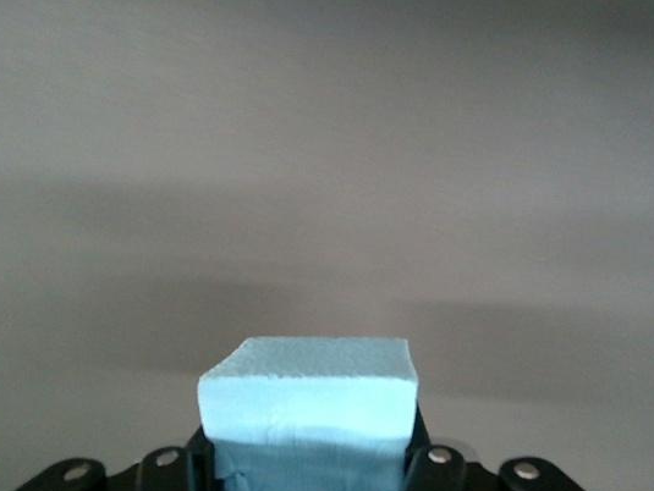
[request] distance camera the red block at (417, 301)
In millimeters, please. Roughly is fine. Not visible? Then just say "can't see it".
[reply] can't see it
[request] Give the depth of point (575, 374) relative to the camera. In millimeters, please. Roughly is fine.
[reply] 302 millimeters.
[request] Estimate how far from the lens the blue block at (308, 386) is. In millimeters, please. Roughly is fine. Not visible? Then just say "can't see it".
[reply] 116 millimeters.
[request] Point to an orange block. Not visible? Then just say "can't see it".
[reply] can't see it
